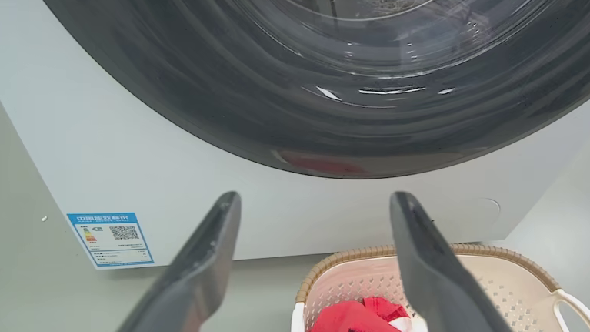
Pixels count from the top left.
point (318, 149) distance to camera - 34.8 cm
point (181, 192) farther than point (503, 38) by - 9.1 cm
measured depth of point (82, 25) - 27.0 cm
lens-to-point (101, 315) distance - 48.1 cm
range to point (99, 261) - 48.9 cm
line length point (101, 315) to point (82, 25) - 37.4 cm
